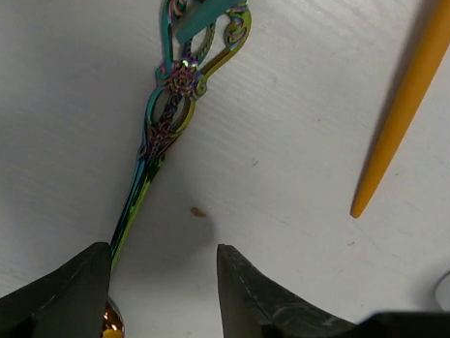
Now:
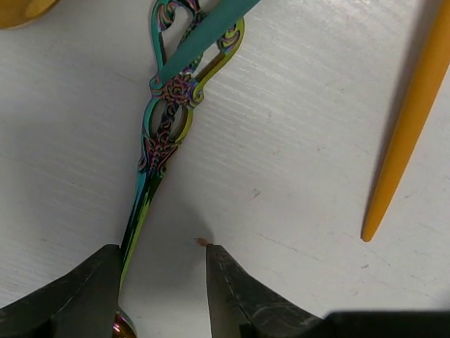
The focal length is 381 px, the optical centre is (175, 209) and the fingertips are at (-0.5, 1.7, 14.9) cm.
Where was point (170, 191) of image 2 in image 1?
[168, 179]
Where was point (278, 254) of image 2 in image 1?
[269, 229]
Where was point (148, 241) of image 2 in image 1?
[142, 228]
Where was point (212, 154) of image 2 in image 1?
[211, 143]
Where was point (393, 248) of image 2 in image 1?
[379, 226]
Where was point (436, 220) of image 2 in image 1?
[422, 199]
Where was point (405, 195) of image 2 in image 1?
[395, 172]
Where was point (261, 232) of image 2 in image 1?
[255, 210]
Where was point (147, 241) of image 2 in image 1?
[141, 228]
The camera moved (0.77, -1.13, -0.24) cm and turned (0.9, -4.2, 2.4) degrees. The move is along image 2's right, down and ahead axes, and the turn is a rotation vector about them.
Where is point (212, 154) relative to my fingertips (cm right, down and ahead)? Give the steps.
In image 1: (211, 143)
Lens distortion: small
Corrected for the turn = (211, 143) rotated by (-0.9, 4.2, -2.4) degrees = (237, 147)
Parallax in x = 237 − 212 = 25 px
Pixels from centre = 237 − 175 = 62 px
Depth = (focal length × move right − pixels from centre × move ahead) / parallax = (381 × 0.77 − 62 × (-0.24)) / 25 = (293.37 − (-14.88)) / 25 = 308.25 / 25 = 12.3 cm
Right of the camera = (x − centre x) × depth / focal length = (212 − 175) × 12.3 / 381 = 1.2 cm
Down from the camera = (y − centre y) × depth / focal length = (154 − 209) × 12.3 / 381 = -1.8 cm
Offset = (right, down, depth) − fingertips = (1.2, -1.8, 12.3) − (-0.5, 1.7, 14.9) = (1.7, -3.5, -2.6) cm
Between the fingers? no
